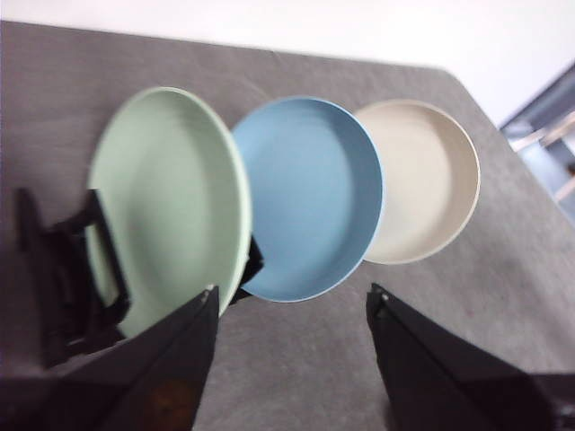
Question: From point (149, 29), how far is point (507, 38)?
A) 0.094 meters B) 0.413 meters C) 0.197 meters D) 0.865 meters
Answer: D) 0.865 meters

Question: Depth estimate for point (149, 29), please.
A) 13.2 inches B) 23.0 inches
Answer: B) 23.0 inches

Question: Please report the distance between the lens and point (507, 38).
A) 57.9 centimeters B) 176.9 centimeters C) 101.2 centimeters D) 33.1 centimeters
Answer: C) 101.2 centimeters

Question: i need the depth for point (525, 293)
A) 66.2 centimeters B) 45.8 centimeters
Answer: A) 66.2 centimeters

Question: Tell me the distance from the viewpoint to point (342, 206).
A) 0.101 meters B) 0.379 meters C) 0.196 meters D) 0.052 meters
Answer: B) 0.379 meters

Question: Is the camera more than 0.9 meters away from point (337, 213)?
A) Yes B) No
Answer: B) No

